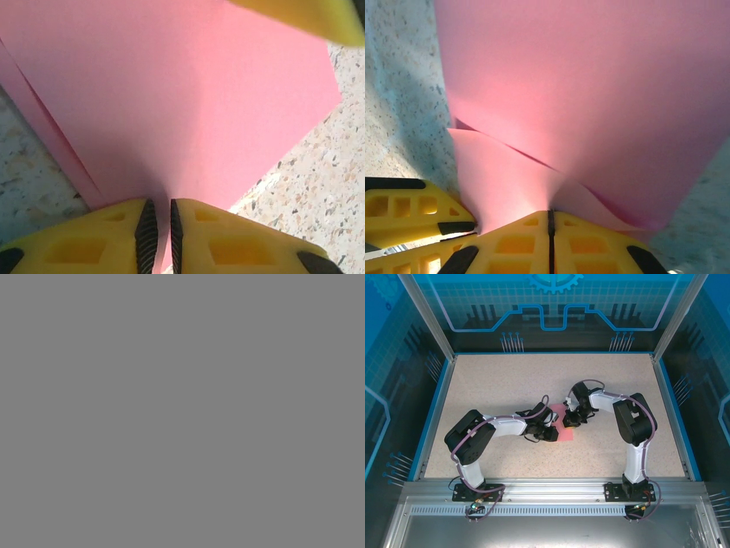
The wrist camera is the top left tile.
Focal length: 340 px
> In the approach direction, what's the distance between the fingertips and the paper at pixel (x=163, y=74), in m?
0.013 m forward.
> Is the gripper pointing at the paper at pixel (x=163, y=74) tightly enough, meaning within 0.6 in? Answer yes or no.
no
